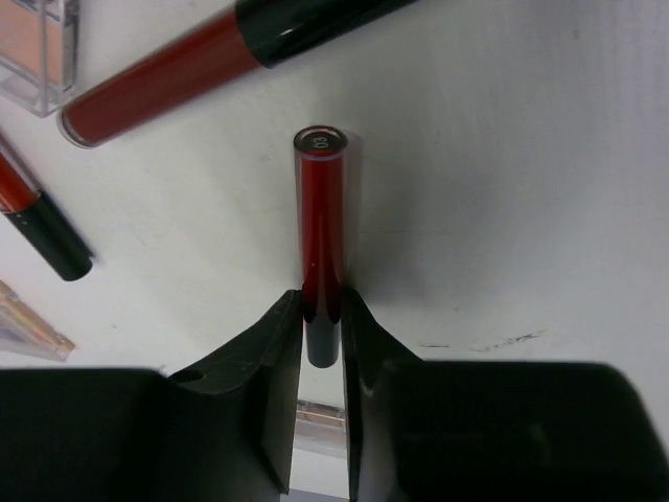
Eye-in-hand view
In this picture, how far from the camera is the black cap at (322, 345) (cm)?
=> Approx. 15.7 centimeters
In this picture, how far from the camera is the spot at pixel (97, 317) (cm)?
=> Approx. 22.3 centimeters
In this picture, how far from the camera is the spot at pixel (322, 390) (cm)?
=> Approx. 21.6 centimeters
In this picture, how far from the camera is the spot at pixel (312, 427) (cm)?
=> Approx. 24.8 centimeters
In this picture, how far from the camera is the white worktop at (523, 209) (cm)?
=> Approx. 10.4 centimeters
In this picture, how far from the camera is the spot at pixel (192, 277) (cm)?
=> Approx. 16.8 centimeters
